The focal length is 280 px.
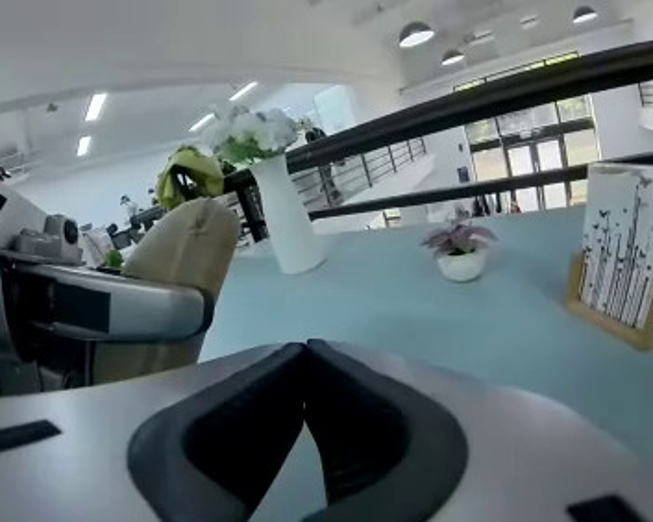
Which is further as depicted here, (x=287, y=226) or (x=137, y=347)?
(x=287, y=226)

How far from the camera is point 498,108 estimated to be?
0.49 m

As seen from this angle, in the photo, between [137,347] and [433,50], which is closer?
[137,347]

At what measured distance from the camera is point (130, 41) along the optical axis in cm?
166.5

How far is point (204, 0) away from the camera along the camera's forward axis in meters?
2.13

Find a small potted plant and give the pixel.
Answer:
(463, 258)

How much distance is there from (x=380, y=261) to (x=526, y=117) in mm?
7334

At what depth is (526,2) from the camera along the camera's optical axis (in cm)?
326.5

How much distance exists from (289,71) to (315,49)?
864 millimetres

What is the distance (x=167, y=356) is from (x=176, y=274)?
0.04 meters

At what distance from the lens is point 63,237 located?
5.76 inches

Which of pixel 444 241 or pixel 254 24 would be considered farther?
pixel 254 24

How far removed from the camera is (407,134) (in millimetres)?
627

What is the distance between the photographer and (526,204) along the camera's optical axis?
5869mm

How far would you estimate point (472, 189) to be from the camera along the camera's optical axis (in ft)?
2.07

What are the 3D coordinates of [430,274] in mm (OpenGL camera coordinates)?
(154, -24, -410)

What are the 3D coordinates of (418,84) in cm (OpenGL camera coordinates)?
(234.7, 421.5, -578.3)

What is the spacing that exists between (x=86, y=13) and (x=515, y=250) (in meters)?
3.24
